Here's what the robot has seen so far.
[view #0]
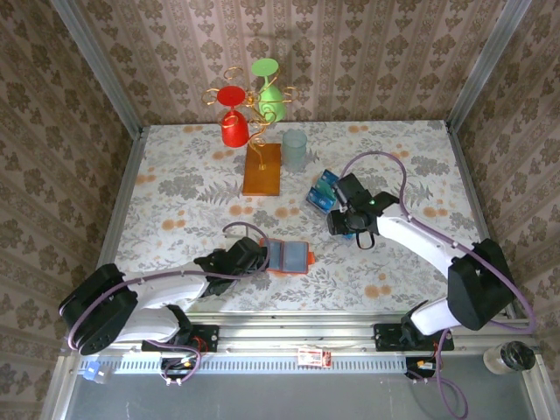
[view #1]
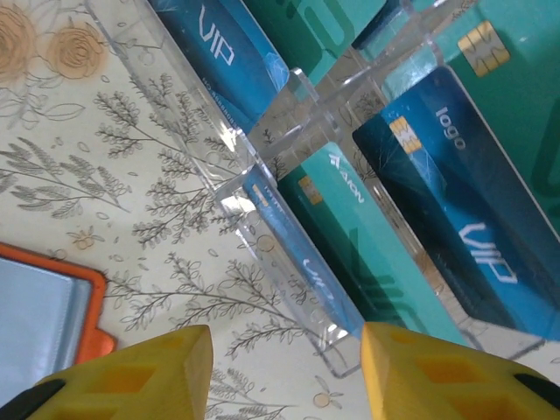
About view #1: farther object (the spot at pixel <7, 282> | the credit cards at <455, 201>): spot at pixel <7, 282>
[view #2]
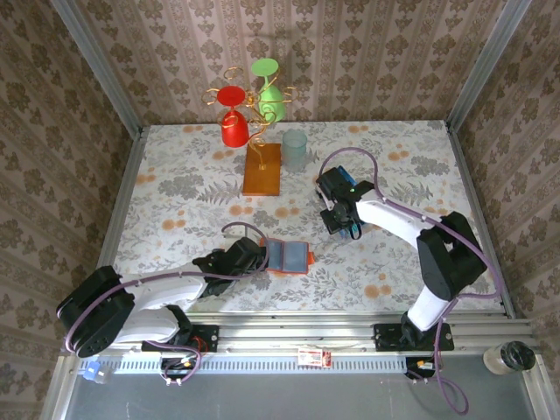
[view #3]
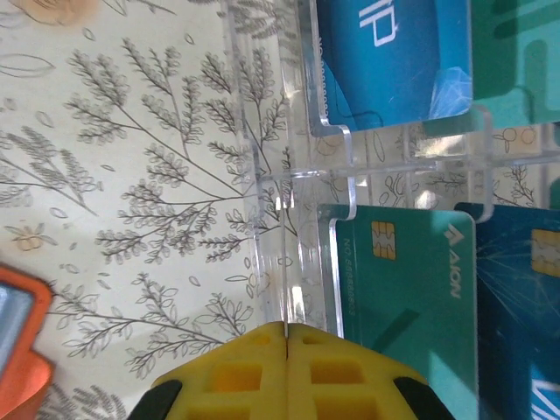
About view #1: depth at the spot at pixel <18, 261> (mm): 173
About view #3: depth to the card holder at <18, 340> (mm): 138
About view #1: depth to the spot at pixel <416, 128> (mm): 97
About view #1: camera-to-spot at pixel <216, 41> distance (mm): 123
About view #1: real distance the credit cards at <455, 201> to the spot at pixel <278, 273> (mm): 101
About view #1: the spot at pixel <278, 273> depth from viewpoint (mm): 179
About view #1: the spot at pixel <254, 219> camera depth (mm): 178
